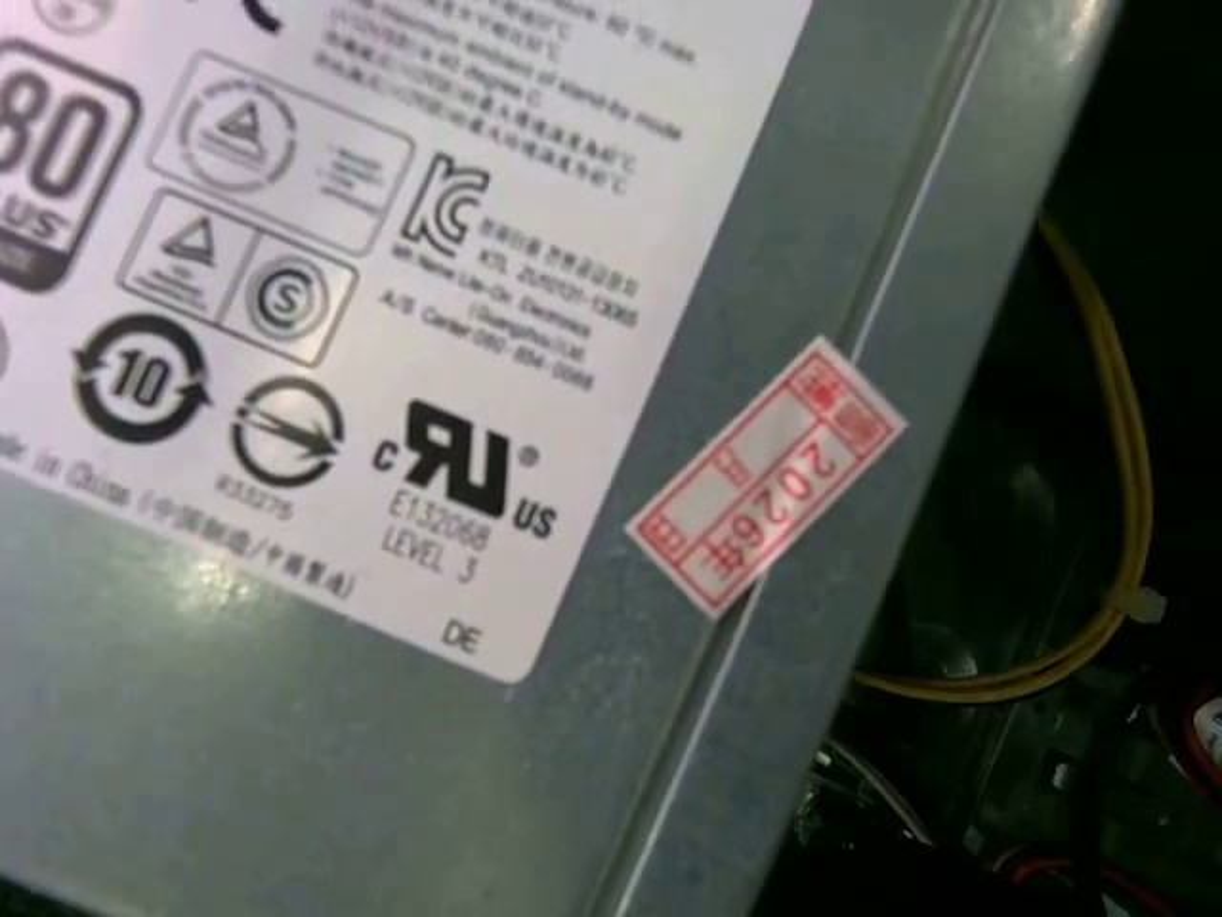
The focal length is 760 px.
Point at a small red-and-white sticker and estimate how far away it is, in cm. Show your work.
Location: (764, 472)
Edges: (669, 575), (864, 379)
Size in pixels = √((864 − 669)² + (575 − 379)²) = 276 px
True size ≈ 1.5 cm
Distance from the camera = focal length × true size / size in pixels = 760 × 1.5 / 276 = 4.1 cm
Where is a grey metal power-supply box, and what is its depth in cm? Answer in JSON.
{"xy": [289, 767], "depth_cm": 3.9}
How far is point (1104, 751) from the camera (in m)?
0.129
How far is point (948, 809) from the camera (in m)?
0.191
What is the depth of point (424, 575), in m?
0.040
